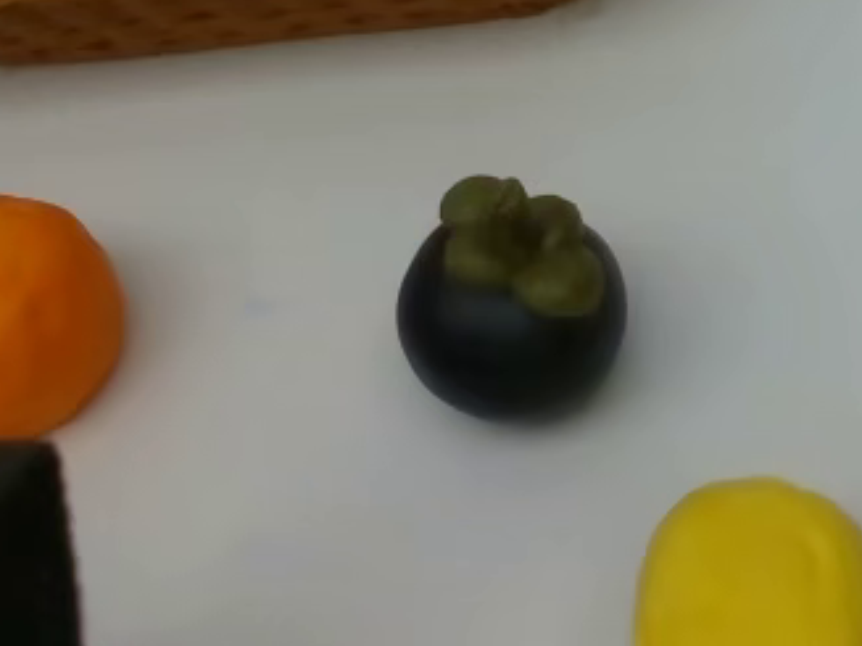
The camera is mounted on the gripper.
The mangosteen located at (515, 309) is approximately 5.9cm in width.
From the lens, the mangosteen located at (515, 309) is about 41.1cm away.
